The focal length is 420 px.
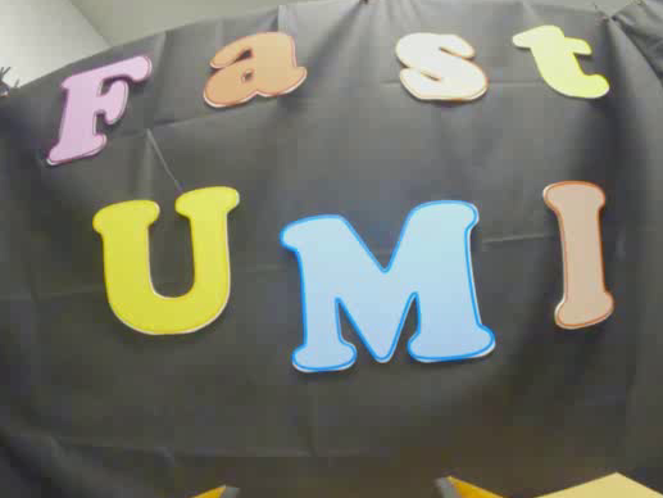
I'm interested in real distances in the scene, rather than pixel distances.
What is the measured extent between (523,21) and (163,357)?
4.299 feet

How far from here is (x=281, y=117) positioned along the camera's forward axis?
0.85 m

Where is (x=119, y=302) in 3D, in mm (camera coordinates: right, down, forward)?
(-441, 113, 767)

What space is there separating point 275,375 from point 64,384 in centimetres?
50.2

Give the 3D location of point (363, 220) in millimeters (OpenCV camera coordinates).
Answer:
(63, -65, 806)

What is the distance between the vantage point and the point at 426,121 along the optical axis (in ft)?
2.78

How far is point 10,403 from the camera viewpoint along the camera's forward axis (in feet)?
2.31

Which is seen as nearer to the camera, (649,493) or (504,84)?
(649,493)

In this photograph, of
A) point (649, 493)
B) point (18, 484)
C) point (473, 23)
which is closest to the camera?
point (649, 493)

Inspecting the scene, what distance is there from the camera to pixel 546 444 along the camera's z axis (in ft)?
2.30

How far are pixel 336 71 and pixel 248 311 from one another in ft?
2.09

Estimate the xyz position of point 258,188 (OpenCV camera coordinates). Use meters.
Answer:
(-0.148, -0.143, 0.821)

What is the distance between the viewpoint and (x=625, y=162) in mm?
754

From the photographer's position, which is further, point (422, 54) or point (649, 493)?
point (422, 54)

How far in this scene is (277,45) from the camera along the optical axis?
894mm

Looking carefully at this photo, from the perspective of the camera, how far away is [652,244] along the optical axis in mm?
679

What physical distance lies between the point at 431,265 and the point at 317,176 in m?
0.30

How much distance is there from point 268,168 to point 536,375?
2.417ft

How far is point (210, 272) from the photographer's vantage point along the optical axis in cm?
78.0

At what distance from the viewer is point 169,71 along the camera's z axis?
0.89 m

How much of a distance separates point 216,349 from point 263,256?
0.23 metres

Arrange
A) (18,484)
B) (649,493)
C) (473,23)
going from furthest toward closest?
(473,23)
(18,484)
(649,493)
